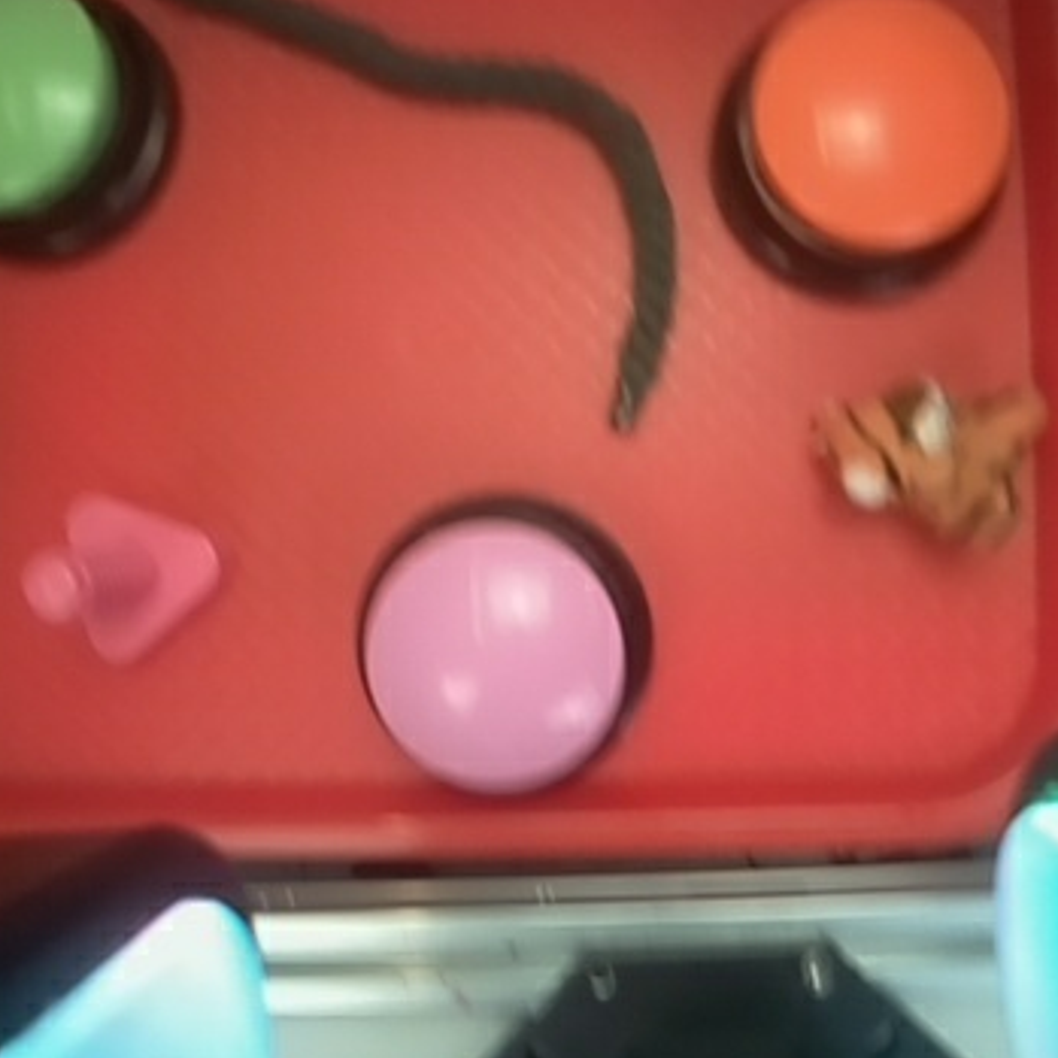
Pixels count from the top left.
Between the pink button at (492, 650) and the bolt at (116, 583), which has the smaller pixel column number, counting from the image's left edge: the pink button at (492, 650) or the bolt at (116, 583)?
the bolt
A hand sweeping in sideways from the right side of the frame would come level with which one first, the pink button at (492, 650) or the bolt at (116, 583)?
the pink button
